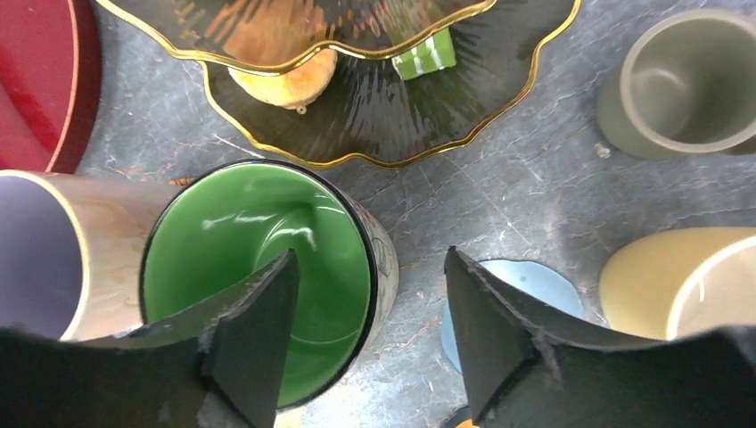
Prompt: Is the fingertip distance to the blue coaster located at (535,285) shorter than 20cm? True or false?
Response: True

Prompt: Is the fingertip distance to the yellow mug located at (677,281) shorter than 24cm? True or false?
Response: True

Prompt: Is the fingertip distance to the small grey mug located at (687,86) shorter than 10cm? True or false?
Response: False

